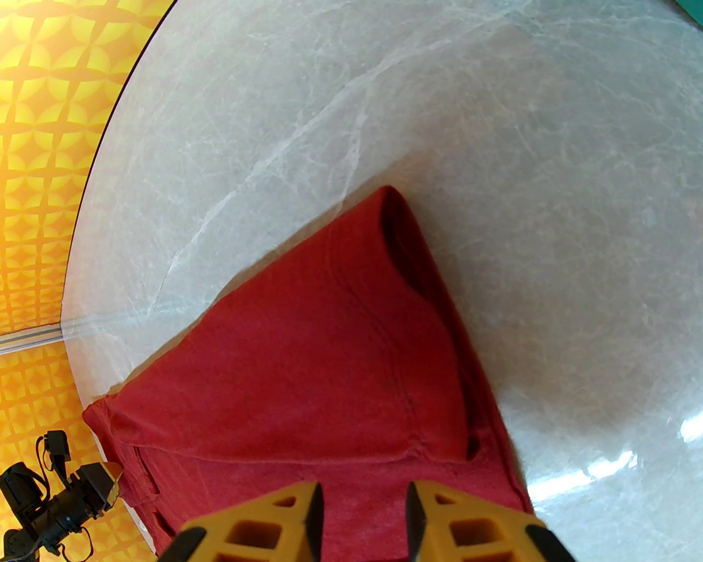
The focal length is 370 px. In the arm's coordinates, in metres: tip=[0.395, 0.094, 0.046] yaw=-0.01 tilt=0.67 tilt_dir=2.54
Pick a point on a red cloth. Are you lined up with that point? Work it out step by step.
Red cloth: at (235, 424)
Where the gripper would land if lowered vertically: (410, 438)
Offset right in the picture ≈ -0.099 m
Offset up in the picture ≈ -0.025 m, ignoring height (the point only appears above the landing spot because of the viewpoint)
Picture right, in the arm's axes = (cos(yaw), sin(yaw)) = (cos(-0.01), sin(-0.01)) = (1.000, -0.010)
Picture up, in the arm's axes = (-sin(yaw), cos(yaw)) = (0.010, 1.000)
Move = offset right · picture right + offset up · picture up = -0.099 · (1.000, -0.010) + (-0.025) · (0.010, 1.000) = (-0.099, -0.024) m
Goal = tip + move = (0.395, 0.094) + (-0.099, -0.024) = (0.296, 0.070) m
Length of the move = √((-0.099)² + (-0.024)²) = 0.102 m
Lined up (within 0.02 m)? 0.102 ≥ 0.02, so no
